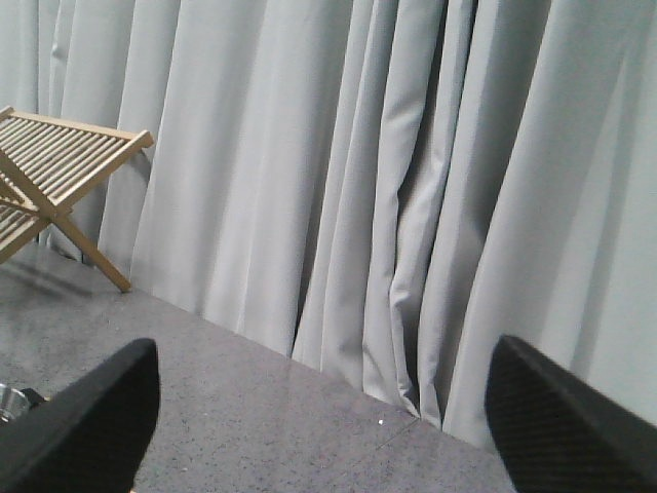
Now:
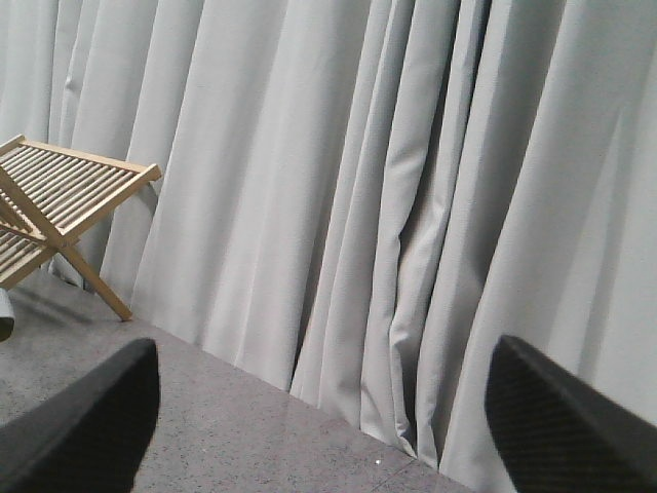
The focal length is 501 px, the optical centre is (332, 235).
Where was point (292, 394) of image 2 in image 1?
[293, 359]
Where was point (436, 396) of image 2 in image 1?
[438, 355]
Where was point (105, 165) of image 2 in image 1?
[96, 134]
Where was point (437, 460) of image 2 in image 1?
[440, 418]
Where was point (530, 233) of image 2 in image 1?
[533, 184]
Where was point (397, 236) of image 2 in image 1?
[396, 193]
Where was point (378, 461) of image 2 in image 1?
[381, 421]
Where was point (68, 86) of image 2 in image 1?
[54, 54]
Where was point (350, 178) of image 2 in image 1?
[345, 135]
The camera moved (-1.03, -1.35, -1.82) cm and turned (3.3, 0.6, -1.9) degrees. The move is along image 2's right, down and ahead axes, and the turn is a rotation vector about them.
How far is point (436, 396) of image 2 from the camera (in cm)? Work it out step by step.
In image 1: (438, 355)
Lens distortion: small
Corrected for the turn = (438, 355) rotated by (-3.3, -0.6, 1.9) degrees = (430, 389)
Parallax in y = 389 − 396 = -7 px, too small to triangulate
Depth by eye ≈ 58.3 cm
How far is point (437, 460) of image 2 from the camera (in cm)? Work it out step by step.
In image 1: (440, 418)
Lens distortion: small
Corrected for the turn = (440, 418) rotated by (-3.3, -0.6, 1.9) degrees = (430, 455)
Parallax in x = 430 − 437 = -7 px, too small to triangulate
Depth by eye ≈ 59.0 cm
